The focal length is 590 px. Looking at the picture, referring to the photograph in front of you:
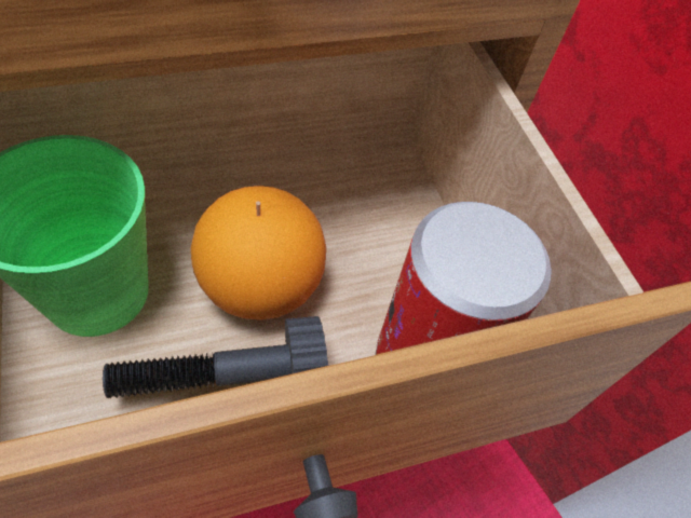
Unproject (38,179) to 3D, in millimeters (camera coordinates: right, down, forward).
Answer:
(-174, -45, 331)

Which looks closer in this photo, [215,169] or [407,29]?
[407,29]

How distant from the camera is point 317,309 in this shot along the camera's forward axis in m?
0.38

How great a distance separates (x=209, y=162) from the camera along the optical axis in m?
0.45

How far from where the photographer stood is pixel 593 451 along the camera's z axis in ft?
3.63

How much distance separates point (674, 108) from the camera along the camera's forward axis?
71.3cm

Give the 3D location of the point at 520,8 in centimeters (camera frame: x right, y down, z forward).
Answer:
(8.7, -12.5, 29.4)

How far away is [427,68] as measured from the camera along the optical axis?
1.416 ft

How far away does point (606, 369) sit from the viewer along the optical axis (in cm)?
27.9

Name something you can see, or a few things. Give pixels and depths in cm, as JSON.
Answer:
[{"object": "cup", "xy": [62, 223], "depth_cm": 35.9}, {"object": "can", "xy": [464, 276], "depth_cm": 26.2}, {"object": "bolt", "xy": [222, 364], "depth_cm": 32.1}]

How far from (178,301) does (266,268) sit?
88mm

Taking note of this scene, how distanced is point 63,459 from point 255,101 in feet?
0.95

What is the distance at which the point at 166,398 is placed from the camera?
340 millimetres

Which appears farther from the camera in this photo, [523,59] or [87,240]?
[87,240]

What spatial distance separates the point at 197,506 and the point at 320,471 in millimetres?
65

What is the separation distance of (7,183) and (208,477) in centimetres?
20.0

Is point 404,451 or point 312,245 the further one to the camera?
point 312,245

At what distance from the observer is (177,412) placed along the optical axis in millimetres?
192
